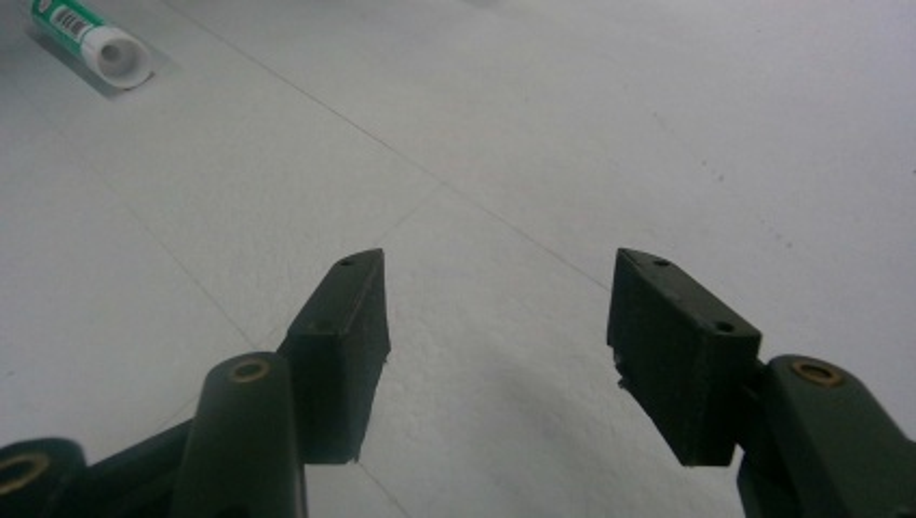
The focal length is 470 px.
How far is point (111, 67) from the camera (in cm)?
22.7
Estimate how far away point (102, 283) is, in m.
0.17
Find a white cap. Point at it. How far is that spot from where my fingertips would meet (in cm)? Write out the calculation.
Where the fingertips would meet: pixel (494, 285), depth: about 11.2 cm
White cap: pixel (115, 55), depth: about 22.5 cm
Forward = object depth - fingertip depth = 22.5 - 11.2 = 11.3 cm
Right of the fingertips: about -17.4 cm
Down from the fingertips: about -10.5 cm
Distance = sqrt(forward^2 + right^2 + down^2) = sqrt(11.3^2 + (-17.4)^2 + (-10.5)^2) = 23.3 cm
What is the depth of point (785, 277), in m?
0.16
